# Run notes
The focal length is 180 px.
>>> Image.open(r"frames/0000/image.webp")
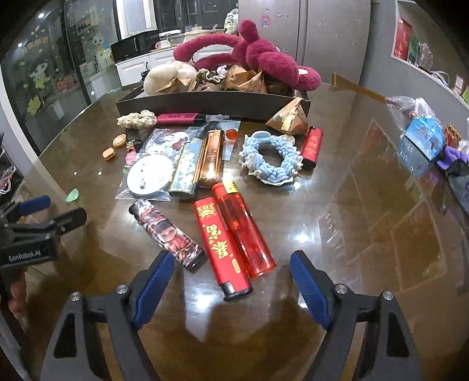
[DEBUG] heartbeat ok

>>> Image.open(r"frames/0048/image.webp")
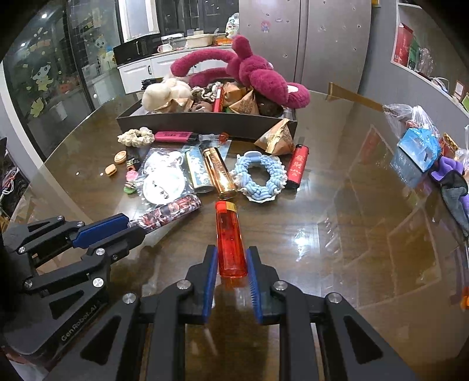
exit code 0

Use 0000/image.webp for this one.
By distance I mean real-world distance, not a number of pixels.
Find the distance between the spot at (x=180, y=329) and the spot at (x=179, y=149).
About 17.4cm, straight-line.

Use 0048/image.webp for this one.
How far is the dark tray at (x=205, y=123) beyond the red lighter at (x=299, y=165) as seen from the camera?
About 3.9cm.

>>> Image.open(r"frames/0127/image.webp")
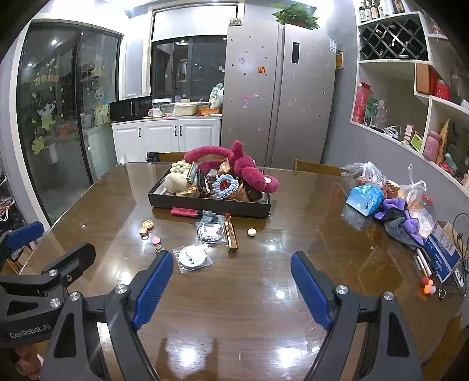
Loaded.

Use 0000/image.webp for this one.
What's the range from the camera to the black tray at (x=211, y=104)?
22.2cm.

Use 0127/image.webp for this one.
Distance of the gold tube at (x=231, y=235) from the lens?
The depth is 37.3cm.

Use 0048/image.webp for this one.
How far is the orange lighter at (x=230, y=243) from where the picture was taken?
Somewhere near 12.4cm.

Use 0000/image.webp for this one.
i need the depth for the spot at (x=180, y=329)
About 9.8cm from the camera.

